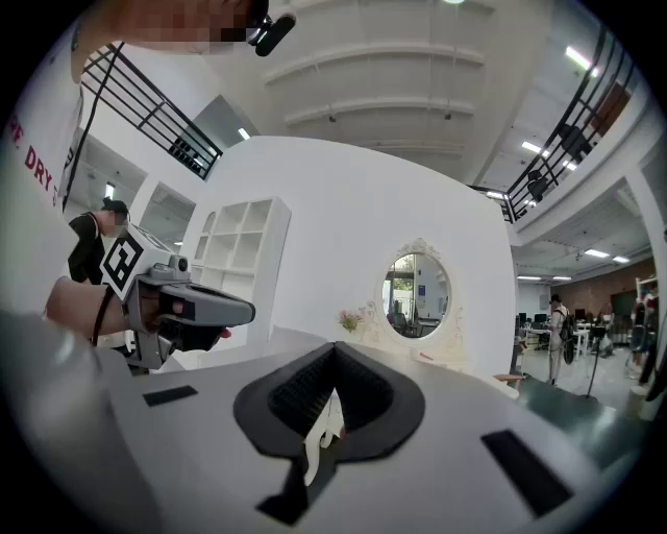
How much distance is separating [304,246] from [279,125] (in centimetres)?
505.7

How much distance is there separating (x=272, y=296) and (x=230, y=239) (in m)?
0.69

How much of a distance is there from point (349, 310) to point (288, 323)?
505mm

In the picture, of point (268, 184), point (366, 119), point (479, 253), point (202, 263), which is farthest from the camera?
point (366, 119)

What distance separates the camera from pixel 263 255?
1.13m

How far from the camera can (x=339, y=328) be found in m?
1.06

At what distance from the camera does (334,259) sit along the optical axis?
1.21m

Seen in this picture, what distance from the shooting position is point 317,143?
1.69 m

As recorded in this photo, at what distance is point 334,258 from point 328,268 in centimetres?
9.0

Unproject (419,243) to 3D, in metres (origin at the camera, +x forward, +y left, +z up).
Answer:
(1.030, -0.597, 0.152)

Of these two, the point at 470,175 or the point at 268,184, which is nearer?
the point at 268,184

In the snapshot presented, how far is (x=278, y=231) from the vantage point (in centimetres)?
130.1

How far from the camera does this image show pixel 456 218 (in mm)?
1029

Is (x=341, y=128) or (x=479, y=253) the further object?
(x=341, y=128)

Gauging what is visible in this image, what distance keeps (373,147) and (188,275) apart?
5523 mm

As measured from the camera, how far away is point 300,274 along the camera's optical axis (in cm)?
125.6

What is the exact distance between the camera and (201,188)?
2282 mm

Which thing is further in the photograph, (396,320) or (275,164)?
(275,164)

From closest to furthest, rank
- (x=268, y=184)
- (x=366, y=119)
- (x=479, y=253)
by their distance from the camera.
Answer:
(x=479, y=253), (x=268, y=184), (x=366, y=119)

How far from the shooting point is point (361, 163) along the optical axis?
4.598ft

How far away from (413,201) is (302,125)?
4.91 meters

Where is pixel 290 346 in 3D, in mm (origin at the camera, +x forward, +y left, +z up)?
(1106, 344, -628)

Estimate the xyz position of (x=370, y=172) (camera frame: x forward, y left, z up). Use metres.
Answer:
(1.338, -0.333, 0.870)
